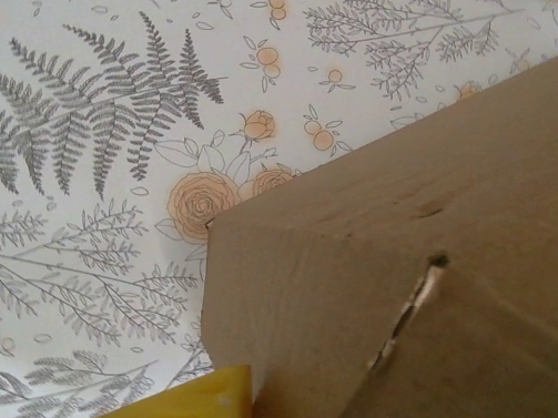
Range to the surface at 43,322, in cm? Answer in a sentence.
The distance from the camera to the surface at 43,322 is 21.6cm.

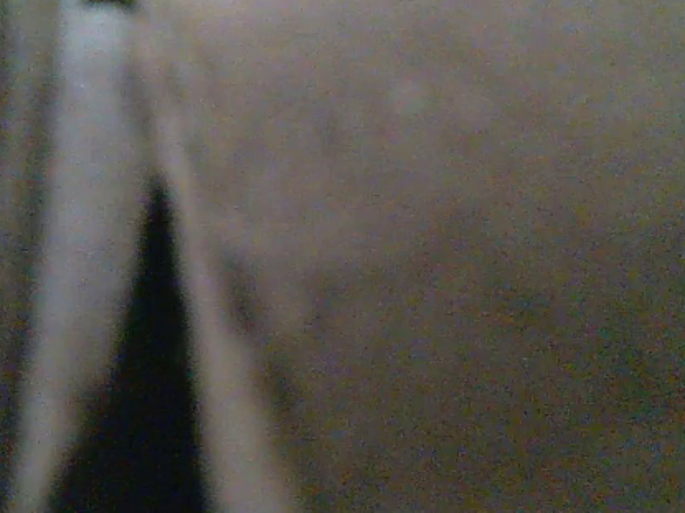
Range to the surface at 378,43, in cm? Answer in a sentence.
The distance from the camera to the surface at 378,43 is 20.7cm.

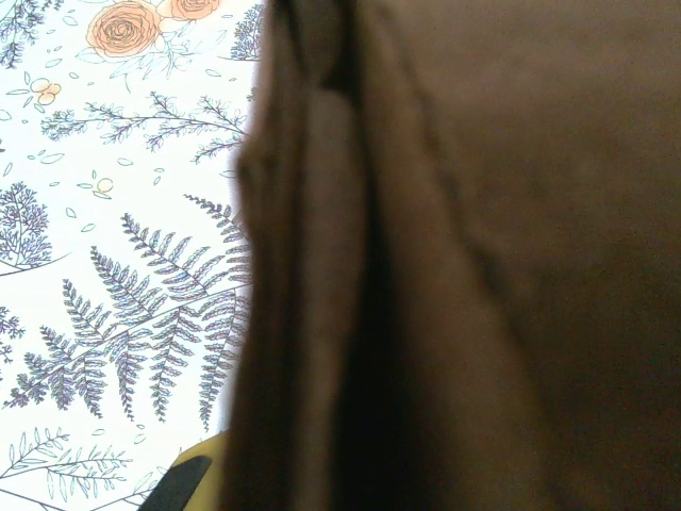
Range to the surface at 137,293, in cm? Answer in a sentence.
The distance from the camera to the surface at 137,293 is 17.8cm.

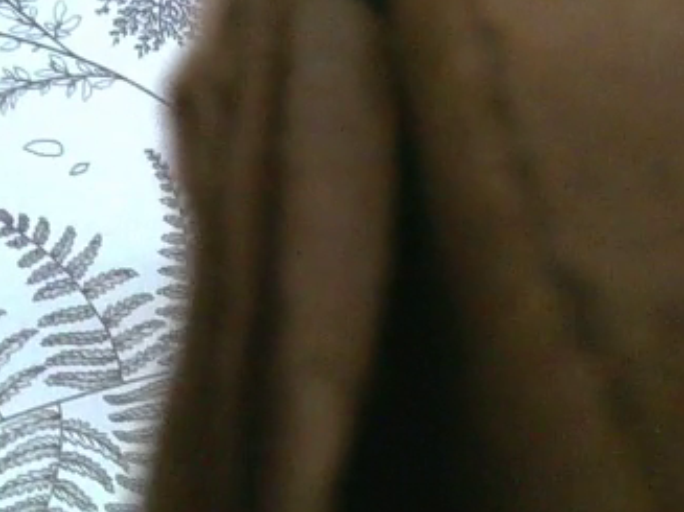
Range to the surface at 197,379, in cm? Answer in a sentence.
The distance from the camera to the surface at 197,379 is 17.0cm.

